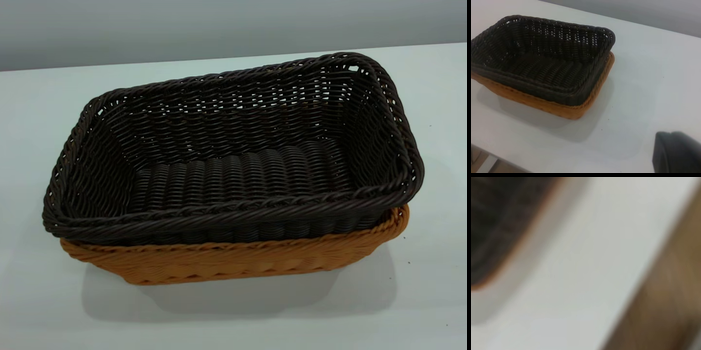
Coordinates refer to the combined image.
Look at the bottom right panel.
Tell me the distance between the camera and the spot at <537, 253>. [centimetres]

Around 48.6 cm.

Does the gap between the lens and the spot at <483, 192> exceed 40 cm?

Yes.

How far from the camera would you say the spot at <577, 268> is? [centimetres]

Around 48.8 cm.

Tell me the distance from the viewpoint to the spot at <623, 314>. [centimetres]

Around 48.2 cm.

